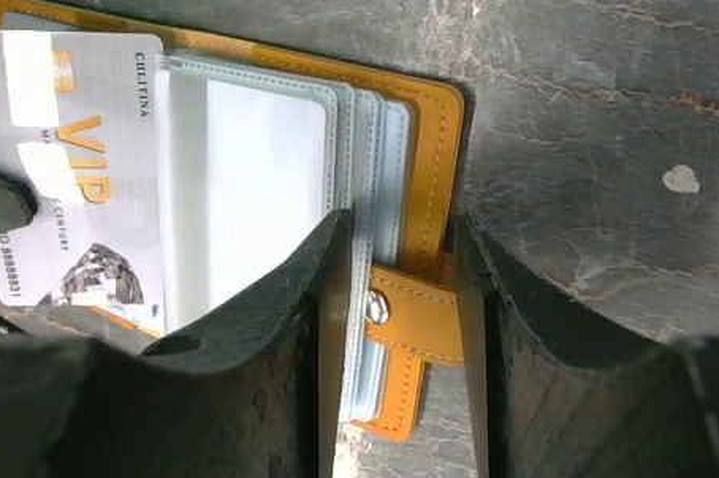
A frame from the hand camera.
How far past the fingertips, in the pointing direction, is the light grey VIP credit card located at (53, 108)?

0.034 m or so.

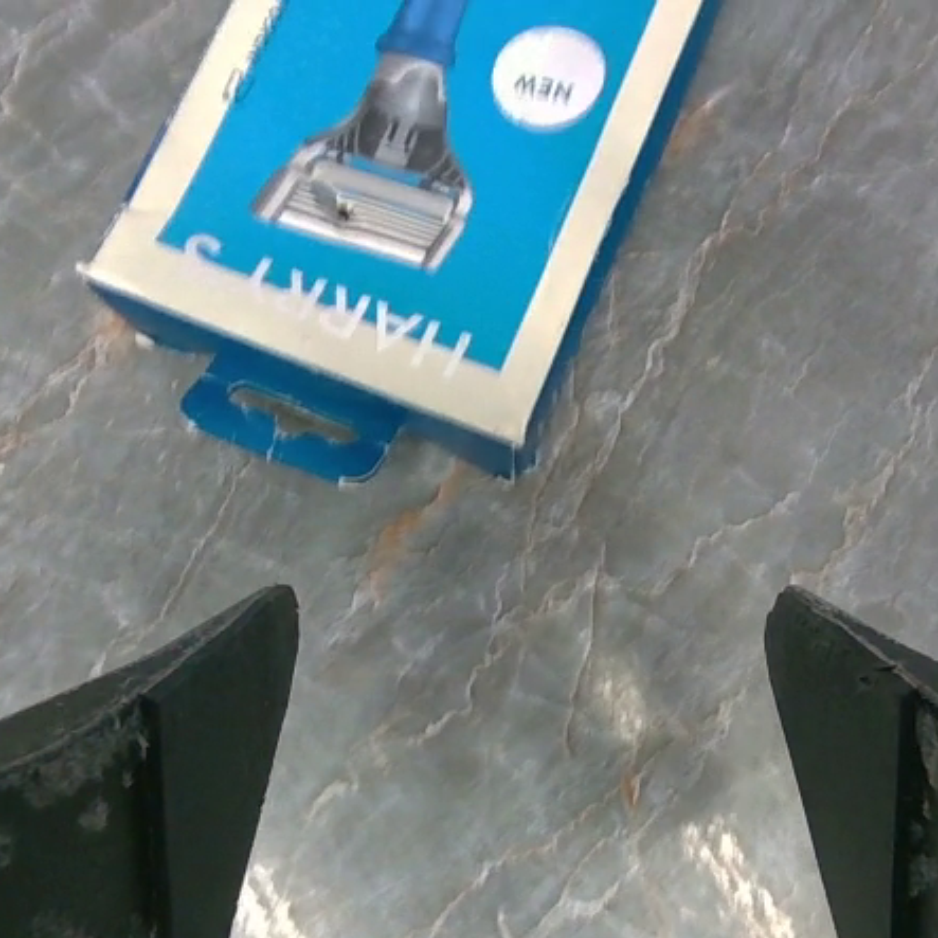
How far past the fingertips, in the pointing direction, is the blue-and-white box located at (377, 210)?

0.102 m or so.

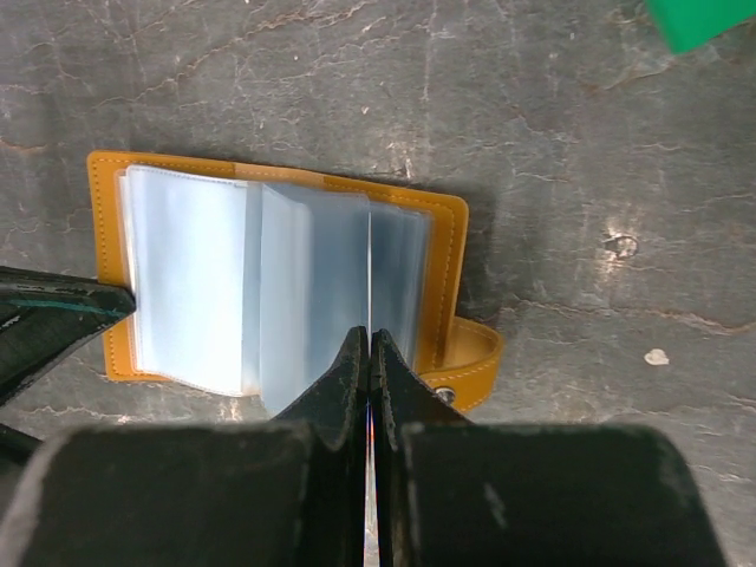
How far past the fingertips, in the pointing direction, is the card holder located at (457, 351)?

0.013 m or so.

